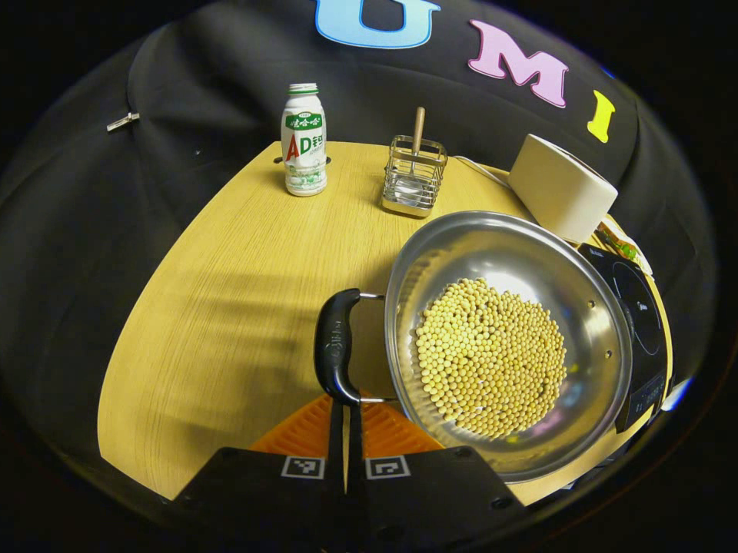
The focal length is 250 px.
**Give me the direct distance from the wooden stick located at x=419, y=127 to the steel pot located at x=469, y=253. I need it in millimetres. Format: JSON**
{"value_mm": 232}

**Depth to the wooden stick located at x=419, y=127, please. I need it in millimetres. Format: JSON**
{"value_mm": 302}

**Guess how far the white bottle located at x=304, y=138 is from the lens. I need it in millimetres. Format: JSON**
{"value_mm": 264}

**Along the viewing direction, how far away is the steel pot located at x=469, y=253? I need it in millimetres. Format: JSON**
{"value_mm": 247}

